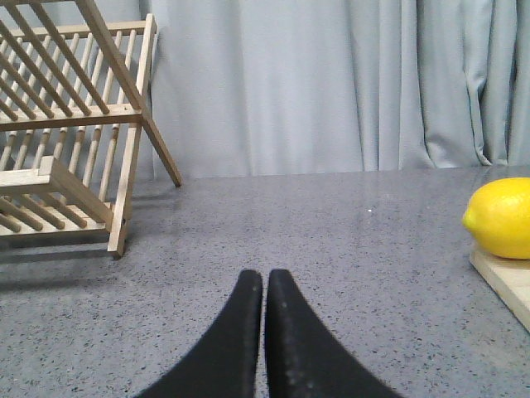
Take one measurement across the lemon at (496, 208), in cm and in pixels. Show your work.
Physical size ≈ 5.8 cm
Edges: (496, 181), (496, 254)
Size in the image = 254 − 181 = 73 px
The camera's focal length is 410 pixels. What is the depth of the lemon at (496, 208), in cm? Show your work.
Depth = focal length × physical size / size in the image = 410 × 5.8 / 73 = 32.6 cm
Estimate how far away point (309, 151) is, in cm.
71.4
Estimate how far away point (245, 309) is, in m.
0.086
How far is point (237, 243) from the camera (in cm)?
45.4
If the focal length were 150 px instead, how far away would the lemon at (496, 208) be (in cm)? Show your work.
Depth = focal length × physical size / size in the image = 150 × 5.8 / 73 = 11.9 cm
